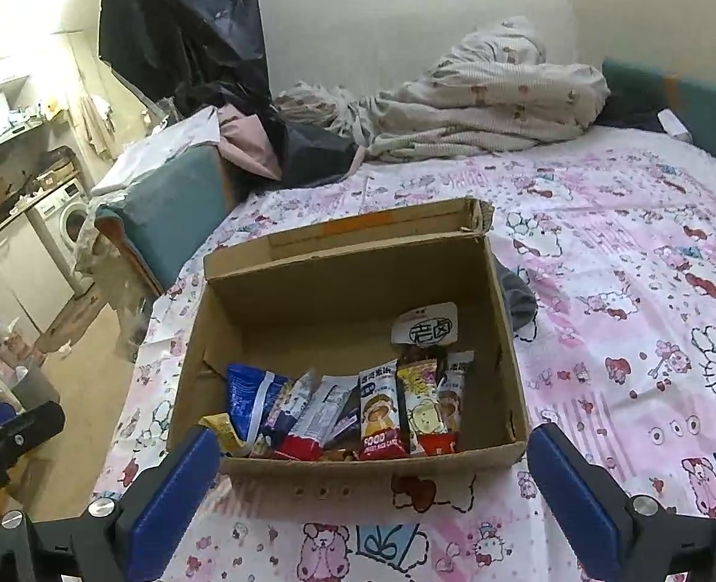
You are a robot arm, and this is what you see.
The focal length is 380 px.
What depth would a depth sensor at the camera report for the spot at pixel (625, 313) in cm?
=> 35.1 cm
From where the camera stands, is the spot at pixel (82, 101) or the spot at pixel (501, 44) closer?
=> the spot at pixel (501, 44)
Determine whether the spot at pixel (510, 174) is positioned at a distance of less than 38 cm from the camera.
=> no
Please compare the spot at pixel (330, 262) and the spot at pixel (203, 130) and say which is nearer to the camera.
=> the spot at pixel (330, 262)
